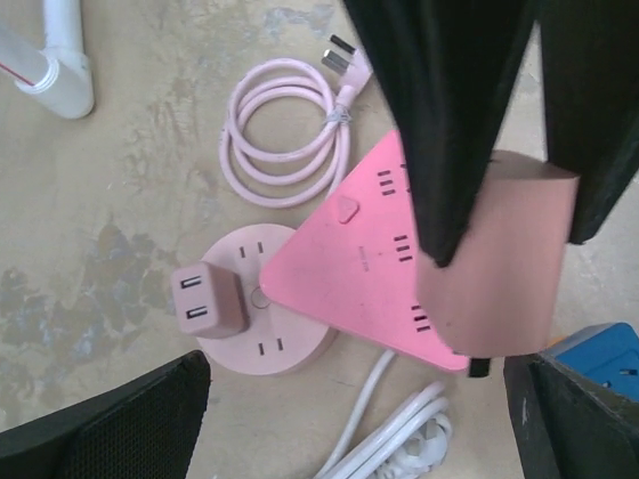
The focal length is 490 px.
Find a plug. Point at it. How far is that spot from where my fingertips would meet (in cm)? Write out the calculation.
Where the fingertips would meet: at (363, 358), depth ≈ 14.8 cm
Plug: at (205, 285), depth ≈ 27.7 cm
Ahead = object depth - fingertip depth = 27.7 - 14.8 = 12.9 cm
Right of the fingertips ≈ -9.6 cm
Down from the fingertips ≈ -2.0 cm
Straight-line distance = sqrt(ahead^2 + right^2 + down^2) = sqrt(12.9^2 + (-9.6)^2 + (-2.0)^2) = 16.2 cm
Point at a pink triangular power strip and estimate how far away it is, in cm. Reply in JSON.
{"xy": [340, 274], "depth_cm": 28.6}
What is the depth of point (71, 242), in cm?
37.1
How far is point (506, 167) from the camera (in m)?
0.100
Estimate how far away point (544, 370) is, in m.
0.129
